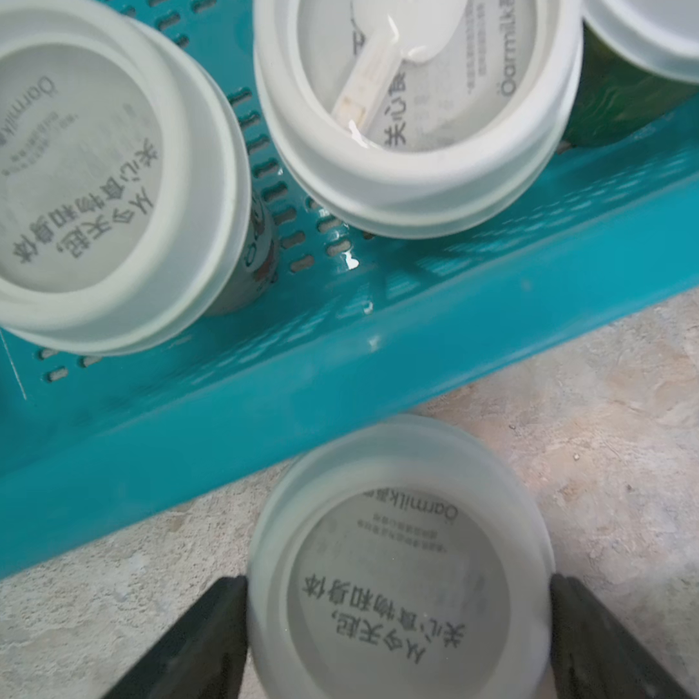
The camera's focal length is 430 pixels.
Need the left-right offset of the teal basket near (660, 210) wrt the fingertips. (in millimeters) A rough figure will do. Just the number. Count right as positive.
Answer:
+46
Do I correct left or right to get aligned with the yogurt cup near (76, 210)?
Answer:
left
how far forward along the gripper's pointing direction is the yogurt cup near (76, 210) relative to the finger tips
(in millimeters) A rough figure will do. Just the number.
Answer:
30
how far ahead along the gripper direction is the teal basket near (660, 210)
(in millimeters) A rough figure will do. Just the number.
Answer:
16
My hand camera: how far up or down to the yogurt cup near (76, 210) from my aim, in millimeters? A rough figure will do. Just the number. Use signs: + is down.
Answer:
-70
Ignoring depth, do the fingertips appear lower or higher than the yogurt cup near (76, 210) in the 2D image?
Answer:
lower
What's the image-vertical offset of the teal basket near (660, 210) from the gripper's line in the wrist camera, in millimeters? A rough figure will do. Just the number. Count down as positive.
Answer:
-73
